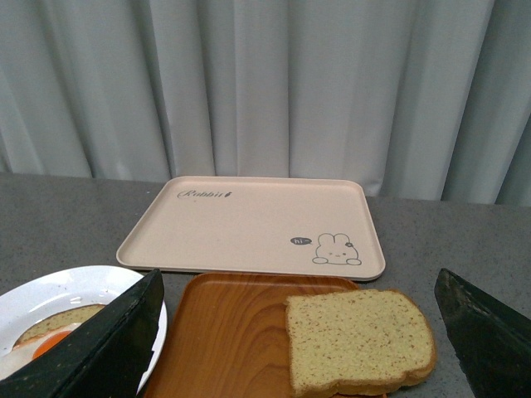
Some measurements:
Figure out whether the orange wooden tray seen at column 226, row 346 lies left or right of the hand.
Left
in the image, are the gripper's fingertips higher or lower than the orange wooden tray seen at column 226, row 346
Higher
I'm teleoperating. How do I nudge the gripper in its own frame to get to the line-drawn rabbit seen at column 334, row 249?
Right: 9.3 cm, then down: 23.7 cm, then forward: 31.6 cm
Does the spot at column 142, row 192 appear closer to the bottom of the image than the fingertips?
No
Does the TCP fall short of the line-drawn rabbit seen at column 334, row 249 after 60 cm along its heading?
No
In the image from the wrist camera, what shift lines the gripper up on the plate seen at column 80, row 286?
Left: 24.2 cm, then down: 22.8 cm
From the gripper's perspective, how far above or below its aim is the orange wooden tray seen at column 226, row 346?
Down: 24.3 cm
